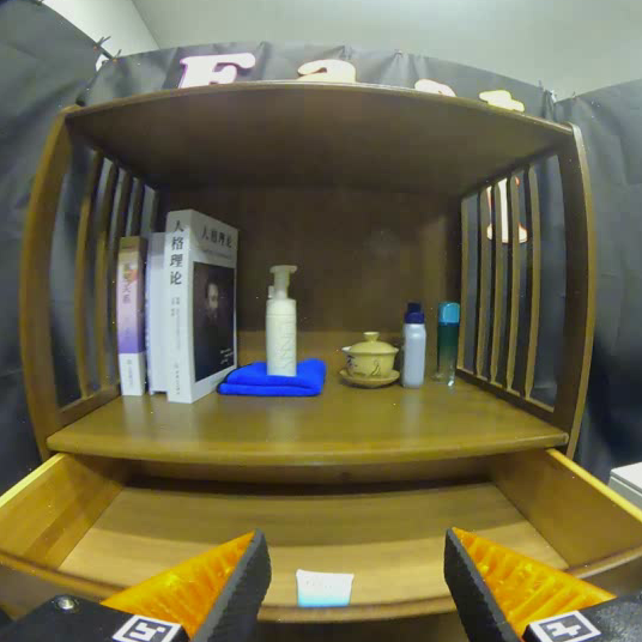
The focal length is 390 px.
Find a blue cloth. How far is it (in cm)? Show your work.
Position in the image: (249, 381)
Endpoints: (226, 377), (325, 377)
Span in pixels = 325 - 226 = 99 px
True span ≈ 13.0 cm
Depth = focal length × true span / span in pixels = 390 × 13.0 / 99 = 51.2 cm
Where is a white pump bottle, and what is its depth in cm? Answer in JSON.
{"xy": [280, 306], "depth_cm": 52.5}
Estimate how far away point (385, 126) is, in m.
0.35
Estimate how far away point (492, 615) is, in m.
0.08
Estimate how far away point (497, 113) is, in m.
0.29
